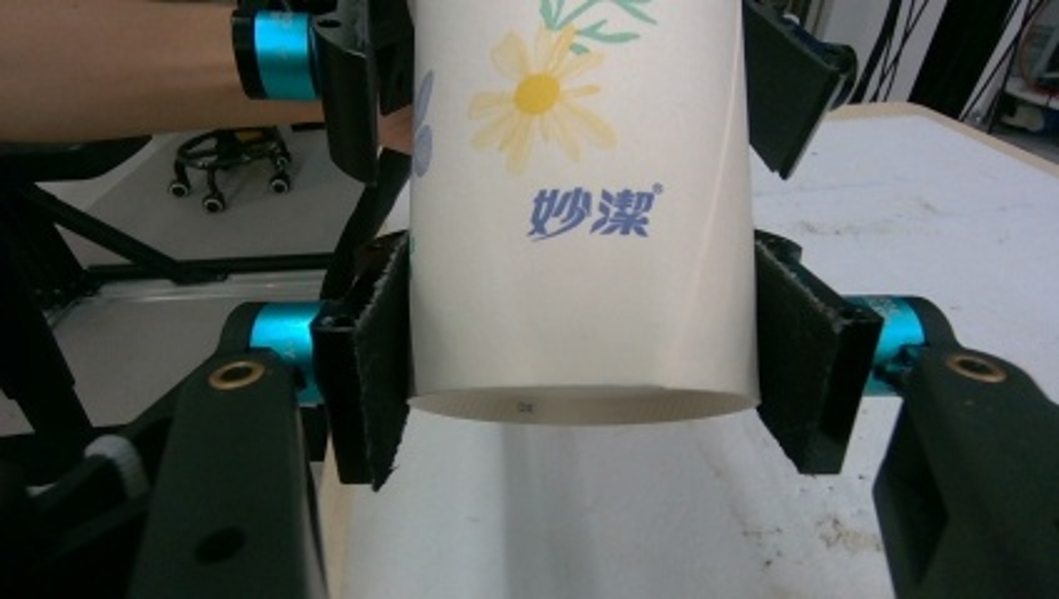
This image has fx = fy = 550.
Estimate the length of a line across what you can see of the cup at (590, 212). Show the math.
Actual size ≈ 5.6 cm
Opposite edges: (413, 212), (750, 212)
Apparent size = 750 − 413 = 337 px
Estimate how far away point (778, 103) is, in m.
0.12
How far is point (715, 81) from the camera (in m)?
0.08
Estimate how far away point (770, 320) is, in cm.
9.0
